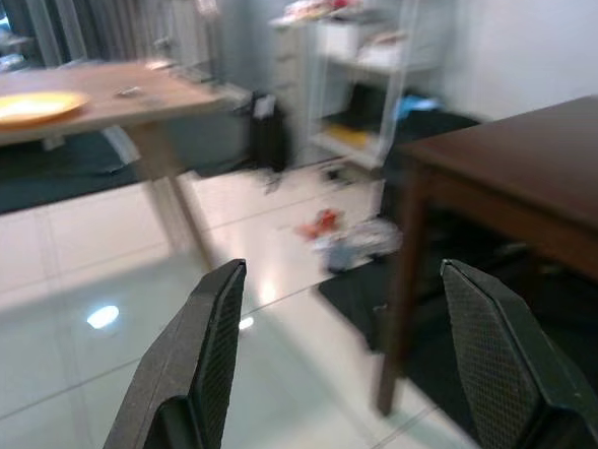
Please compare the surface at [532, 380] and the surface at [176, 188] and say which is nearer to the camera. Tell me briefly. Going with the surface at [532, 380].
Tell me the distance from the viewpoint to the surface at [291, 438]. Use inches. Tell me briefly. Close to 34.8 in.
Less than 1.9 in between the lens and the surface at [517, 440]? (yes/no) no
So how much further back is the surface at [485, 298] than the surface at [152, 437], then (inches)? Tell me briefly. Around 0.9 in, I think.
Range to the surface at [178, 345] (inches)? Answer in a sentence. The camera is 3.0 in from the surface at [178, 345].
